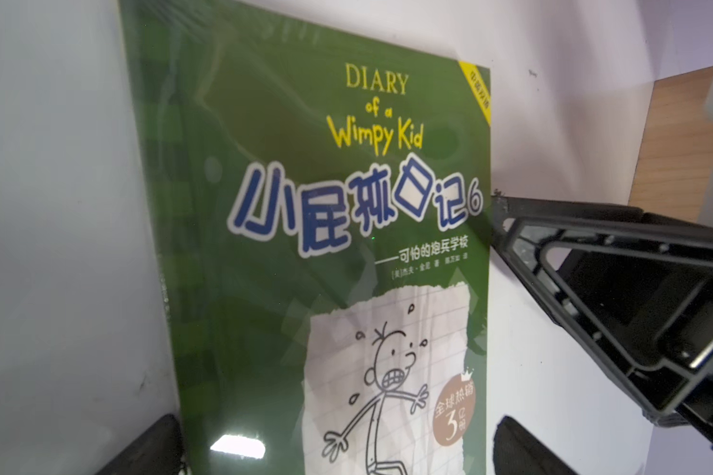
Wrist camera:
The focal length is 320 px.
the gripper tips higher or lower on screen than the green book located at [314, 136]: lower
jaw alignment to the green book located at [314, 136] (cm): left: 1, up: 7
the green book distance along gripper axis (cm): 4
